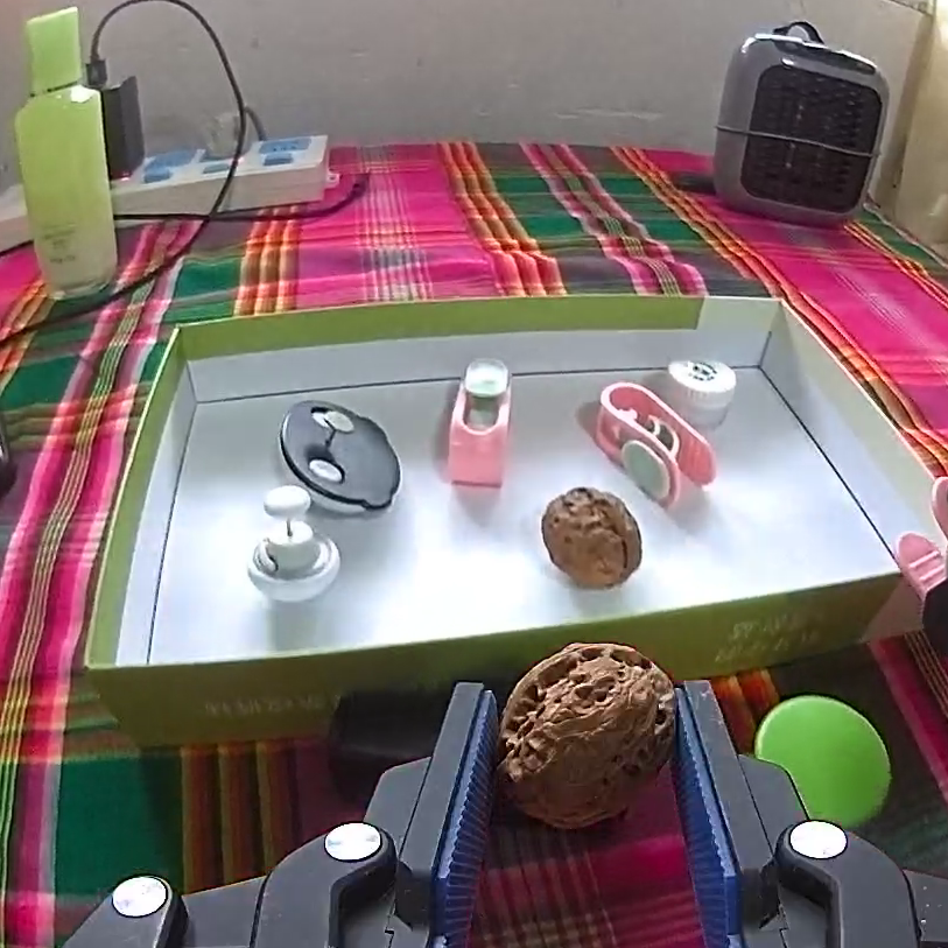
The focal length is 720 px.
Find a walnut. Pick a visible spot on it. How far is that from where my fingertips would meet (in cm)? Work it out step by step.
Where the fingertips would meet: at (578, 708), depth ≈ 13.1 cm
Walnut: at (590, 720), depth ≈ 10.7 cm
Forward = object depth - fingertip depth = 10.7 - 13.1 = -2.4 cm
Right of the fingertips ≈ 0.2 cm
Down from the fingertips ≈ -0.4 cm
Total distance = √(forward² + right² + down²) = √((-2.4)² + 0.2² + (-0.4)²) = 2.4 cm
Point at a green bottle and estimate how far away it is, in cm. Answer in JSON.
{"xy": [58, 125], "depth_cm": 23.9}
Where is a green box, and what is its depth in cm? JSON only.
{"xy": [771, 562], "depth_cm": 22.6}
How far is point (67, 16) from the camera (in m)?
0.210
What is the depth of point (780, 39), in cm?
38.8
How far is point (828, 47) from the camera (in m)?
0.392
